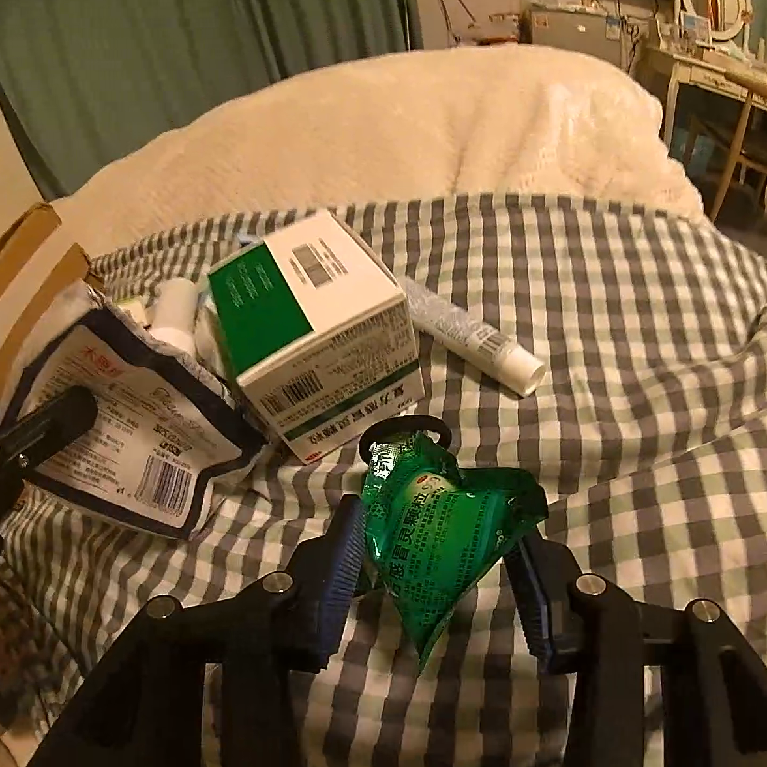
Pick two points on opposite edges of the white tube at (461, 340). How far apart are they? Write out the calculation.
Real size ≈ 1.9 cm
Endpoints: (454, 353), (476, 319)
Size in pixels = √((476 - 454)² + (353 - 319)²) = 40 px
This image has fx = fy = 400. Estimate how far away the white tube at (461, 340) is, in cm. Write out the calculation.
Distance = focal length × real size / size in pixels = 400 × 1.9 / 40 = 19.0 cm
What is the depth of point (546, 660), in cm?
6.3
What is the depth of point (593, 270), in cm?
19.9
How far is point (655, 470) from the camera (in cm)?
13.6
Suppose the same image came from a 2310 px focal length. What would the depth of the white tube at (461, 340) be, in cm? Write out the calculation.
Distance = focal length × real size / size in pixels = 2310 × 1.9 / 40 = 109.7 cm
